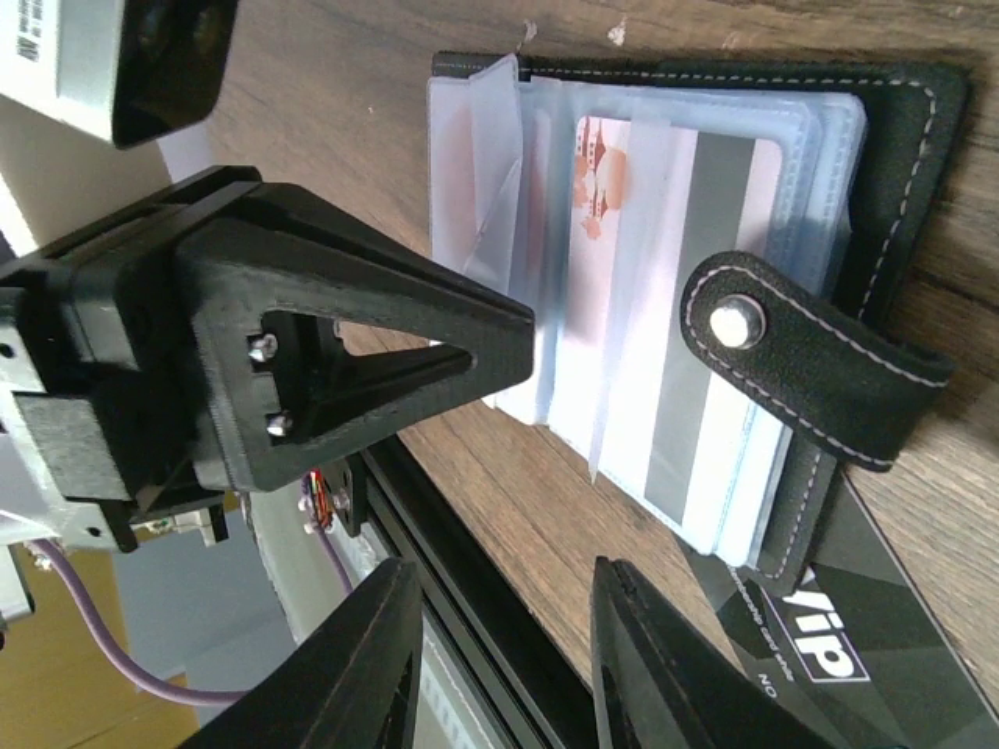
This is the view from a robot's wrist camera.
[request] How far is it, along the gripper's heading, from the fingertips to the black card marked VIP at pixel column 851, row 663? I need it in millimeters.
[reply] about 18 millimeters
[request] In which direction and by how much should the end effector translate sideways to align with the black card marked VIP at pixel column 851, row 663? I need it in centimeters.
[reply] 7.3 centimeters right
